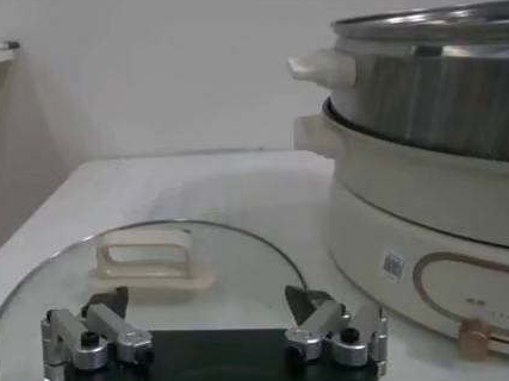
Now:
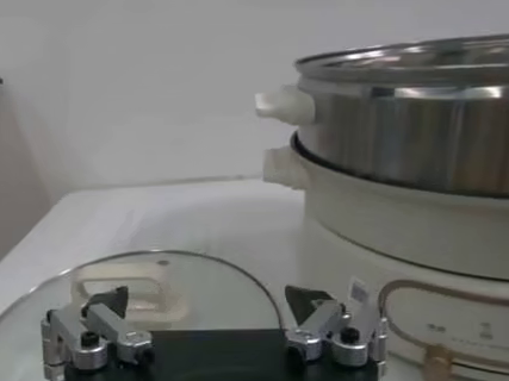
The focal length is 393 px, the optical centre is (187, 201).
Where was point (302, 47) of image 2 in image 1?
[330, 11]
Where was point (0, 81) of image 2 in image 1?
[17, 45]
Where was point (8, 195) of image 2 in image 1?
[26, 163]
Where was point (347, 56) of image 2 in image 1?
[389, 19]
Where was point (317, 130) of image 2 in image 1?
[355, 94]
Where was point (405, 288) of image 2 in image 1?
[444, 261]
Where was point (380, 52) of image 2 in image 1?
[423, 17]
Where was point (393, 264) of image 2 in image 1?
[431, 236]
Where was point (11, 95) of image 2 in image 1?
[28, 60]
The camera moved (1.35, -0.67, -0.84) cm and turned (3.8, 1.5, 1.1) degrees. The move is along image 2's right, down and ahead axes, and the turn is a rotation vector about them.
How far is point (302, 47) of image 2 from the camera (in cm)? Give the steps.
In image 1: (330, 11)
Lens distortion: small
Corrected for the turn = (330, 11) rotated by (-3.8, -1.5, -1.1) degrees = (311, 41)
Disparity in x = 311 - 302 = 9 px, too small to triangulate
Depth: about 63.1 cm
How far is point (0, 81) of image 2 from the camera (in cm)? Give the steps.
In image 1: (17, 45)
Lens distortion: small
Corrected for the turn = (17, 45) rotated by (-3.8, -1.5, -1.1) degrees = (6, 76)
Disparity in x = 6 - 0 = 6 px, too small to triangulate
Depth: about 68.4 cm
